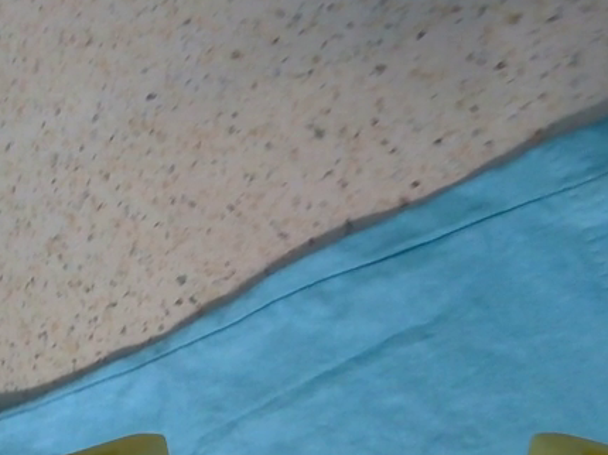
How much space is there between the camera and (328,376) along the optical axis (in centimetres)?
18.8

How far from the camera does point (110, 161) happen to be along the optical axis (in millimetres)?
225

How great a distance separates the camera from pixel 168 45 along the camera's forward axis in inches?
8.21

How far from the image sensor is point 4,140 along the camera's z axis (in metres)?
0.251

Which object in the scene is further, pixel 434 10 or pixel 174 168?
pixel 174 168

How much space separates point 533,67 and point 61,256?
0.197m

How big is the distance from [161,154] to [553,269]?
0.143 m

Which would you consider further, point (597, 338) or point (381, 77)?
point (381, 77)

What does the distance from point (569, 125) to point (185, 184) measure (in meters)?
0.132

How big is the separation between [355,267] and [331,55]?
0.069 m

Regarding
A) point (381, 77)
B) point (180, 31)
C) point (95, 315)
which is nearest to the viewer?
point (381, 77)

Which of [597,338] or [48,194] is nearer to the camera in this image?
[597,338]

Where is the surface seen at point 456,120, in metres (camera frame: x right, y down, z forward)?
(0.045, -0.032, 0.164)

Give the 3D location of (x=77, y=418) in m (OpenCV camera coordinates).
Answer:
(-0.100, 0.084, 0.245)

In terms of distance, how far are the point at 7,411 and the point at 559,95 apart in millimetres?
270

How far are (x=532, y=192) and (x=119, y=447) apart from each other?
0.125 m

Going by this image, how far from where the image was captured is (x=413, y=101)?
0.169 metres

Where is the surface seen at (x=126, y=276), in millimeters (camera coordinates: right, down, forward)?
(-71, 20, 225)

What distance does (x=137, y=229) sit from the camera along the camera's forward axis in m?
0.221

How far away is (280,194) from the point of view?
192 millimetres

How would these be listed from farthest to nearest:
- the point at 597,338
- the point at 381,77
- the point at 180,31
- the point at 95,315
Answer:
the point at 95,315
the point at 180,31
the point at 381,77
the point at 597,338

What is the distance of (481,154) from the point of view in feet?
0.529

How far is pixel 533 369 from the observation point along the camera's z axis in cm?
15.8
